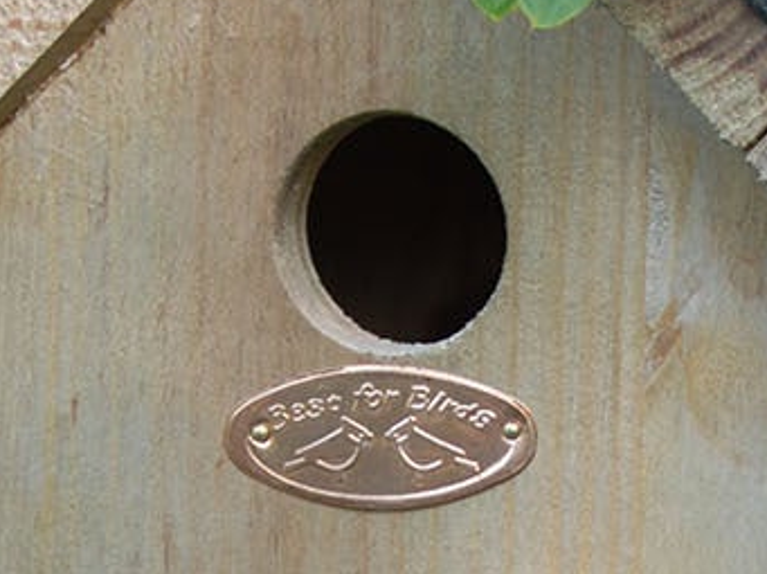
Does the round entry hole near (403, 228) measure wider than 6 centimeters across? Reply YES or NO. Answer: NO
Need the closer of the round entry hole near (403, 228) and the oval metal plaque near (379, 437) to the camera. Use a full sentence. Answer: Of the round entry hole near (403, 228) and the oval metal plaque near (379, 437), the shallower in depth is the oval metal plaque.
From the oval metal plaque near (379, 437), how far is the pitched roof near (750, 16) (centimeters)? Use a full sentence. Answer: The distance from the oval metal plaque near (379, 437) to the pitched roof near (750, 16) is 7 centimeters.
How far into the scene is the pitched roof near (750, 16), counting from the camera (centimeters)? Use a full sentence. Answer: The pitched roof near (750, 16) appears at a camera distance of 56 centimeters.
